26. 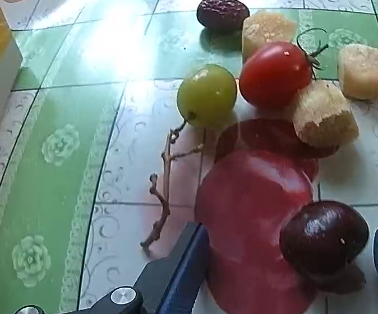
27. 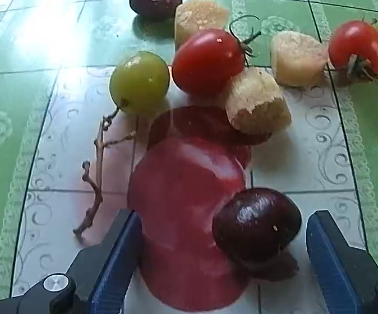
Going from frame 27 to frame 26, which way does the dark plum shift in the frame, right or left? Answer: right
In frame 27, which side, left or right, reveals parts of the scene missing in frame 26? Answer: right
